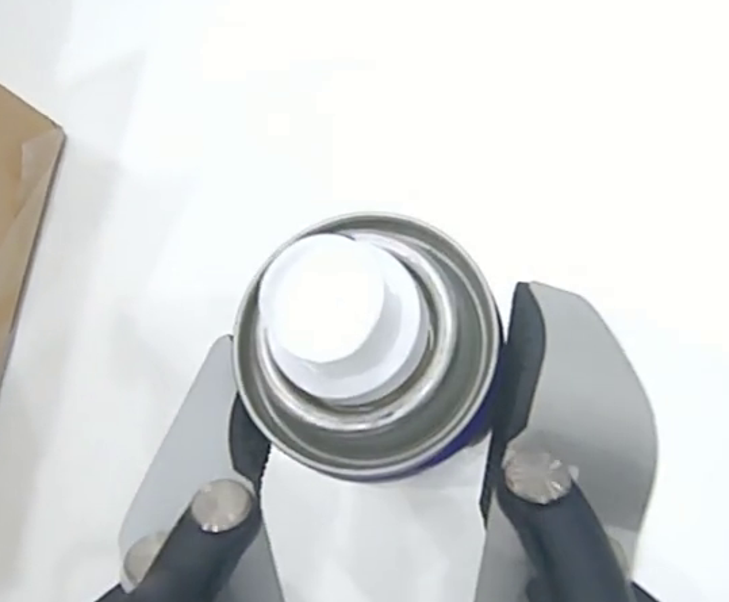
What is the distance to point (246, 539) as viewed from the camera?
85 millimetres

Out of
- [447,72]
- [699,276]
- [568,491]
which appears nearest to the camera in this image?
[568,491]

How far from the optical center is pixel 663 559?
0.174 meters

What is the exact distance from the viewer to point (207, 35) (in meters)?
0.273

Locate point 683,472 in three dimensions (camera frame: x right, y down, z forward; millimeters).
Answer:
(88, 51, 177)

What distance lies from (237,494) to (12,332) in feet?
0.716

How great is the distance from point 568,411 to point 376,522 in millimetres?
128

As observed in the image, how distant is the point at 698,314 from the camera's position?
18.6 centimetres

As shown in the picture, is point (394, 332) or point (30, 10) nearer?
point (394, 332)

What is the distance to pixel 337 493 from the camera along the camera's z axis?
212mm

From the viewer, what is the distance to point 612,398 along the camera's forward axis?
96mm

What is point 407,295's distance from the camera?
0.310ft

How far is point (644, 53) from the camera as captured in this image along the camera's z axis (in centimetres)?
21.0

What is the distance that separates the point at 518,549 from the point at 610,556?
12mm

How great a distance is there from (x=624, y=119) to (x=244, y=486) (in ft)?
0.567

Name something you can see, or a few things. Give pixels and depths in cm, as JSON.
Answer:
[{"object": "upright metal can", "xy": [367, 367], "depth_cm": 9.3}]

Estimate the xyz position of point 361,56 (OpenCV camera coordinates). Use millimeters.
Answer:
(-4, -87, 246)

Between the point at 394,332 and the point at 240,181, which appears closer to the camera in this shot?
the point at 394,332
